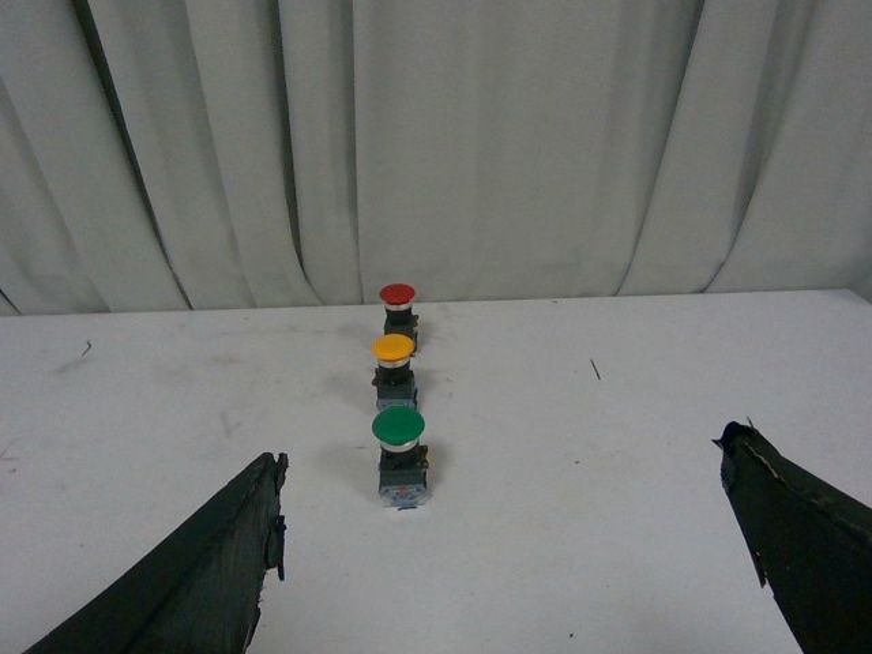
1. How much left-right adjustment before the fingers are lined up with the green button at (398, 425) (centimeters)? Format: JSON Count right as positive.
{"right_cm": -3.7}
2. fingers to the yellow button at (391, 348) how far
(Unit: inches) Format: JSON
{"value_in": 15.3}
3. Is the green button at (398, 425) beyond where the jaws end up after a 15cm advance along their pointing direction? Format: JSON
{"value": true}
